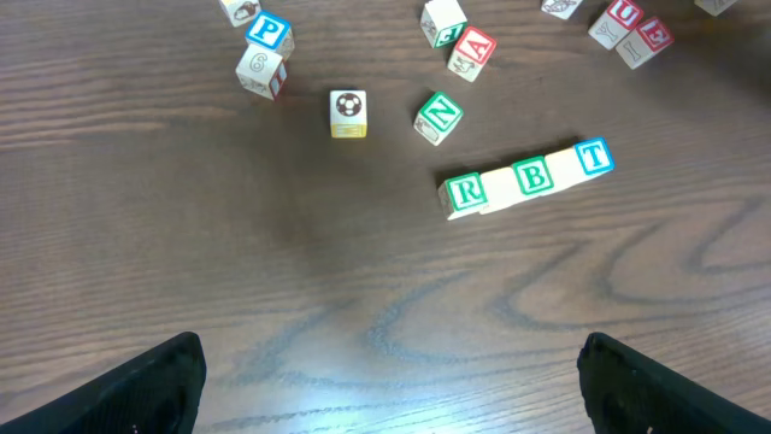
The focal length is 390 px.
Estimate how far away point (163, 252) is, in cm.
31.7
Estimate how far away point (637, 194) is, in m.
0.369
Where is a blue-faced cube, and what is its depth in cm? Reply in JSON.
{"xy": [269, 34], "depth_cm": 32.9}
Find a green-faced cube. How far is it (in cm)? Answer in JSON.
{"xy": [461, 191], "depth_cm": 32.1}
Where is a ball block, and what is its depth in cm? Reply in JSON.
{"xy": [260, 71], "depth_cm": 32.3}
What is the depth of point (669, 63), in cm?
40.1
